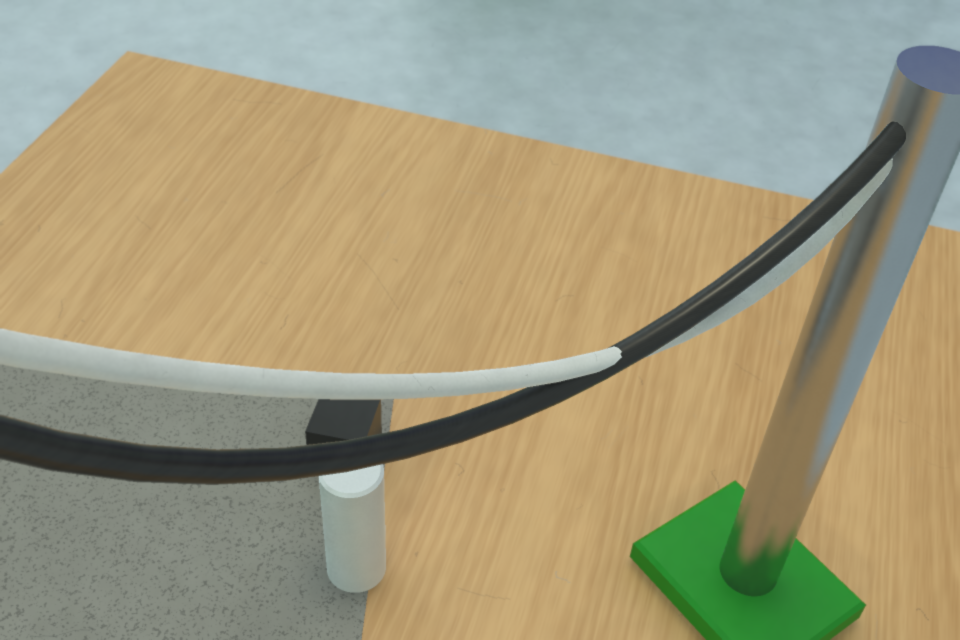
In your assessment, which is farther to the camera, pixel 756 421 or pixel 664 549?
pixel 756 421

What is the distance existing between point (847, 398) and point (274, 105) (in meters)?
0.492

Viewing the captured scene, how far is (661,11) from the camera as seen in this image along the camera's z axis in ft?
7.218

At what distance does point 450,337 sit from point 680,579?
193 mm

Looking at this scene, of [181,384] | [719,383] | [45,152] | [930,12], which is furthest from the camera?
[930,12]

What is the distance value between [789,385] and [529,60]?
1712mm

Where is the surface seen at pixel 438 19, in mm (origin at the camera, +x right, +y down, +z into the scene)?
(-79, -574, 2138)

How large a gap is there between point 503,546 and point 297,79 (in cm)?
157.4

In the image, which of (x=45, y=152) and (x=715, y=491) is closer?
(x=715, y=491)

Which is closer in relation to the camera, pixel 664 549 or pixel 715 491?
pixel 664 549

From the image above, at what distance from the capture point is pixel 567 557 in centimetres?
52.2

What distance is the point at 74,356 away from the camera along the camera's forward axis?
0.628 feet

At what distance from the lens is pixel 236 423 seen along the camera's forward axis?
0.568 m

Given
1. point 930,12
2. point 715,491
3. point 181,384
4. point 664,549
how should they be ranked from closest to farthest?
point 181,384 → point 664,549 → point 715,491 → point 930,12

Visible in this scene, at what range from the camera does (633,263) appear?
26.45 inches

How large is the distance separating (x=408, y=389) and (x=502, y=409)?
0.129 feet

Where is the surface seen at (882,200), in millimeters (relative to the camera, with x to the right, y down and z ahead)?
(123, -36, 341)

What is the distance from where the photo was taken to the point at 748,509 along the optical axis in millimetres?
462

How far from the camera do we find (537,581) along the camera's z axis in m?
0.512

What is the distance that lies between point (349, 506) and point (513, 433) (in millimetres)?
139

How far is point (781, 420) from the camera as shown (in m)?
0.422

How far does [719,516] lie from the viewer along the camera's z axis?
20.58 inches

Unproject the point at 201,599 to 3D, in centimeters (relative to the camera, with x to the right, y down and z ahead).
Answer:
(-12.3, 12.4, 49.6)
